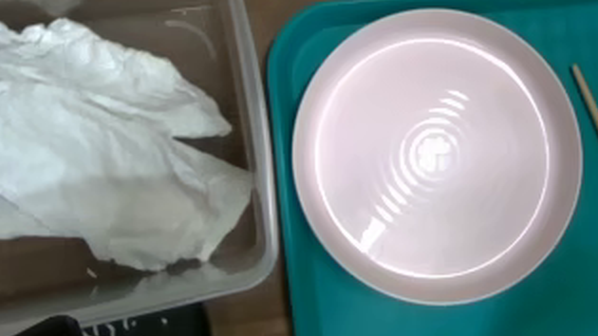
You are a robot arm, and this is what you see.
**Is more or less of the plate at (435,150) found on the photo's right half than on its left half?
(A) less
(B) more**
(B)

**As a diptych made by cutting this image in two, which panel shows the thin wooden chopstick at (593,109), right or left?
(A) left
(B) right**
(B)

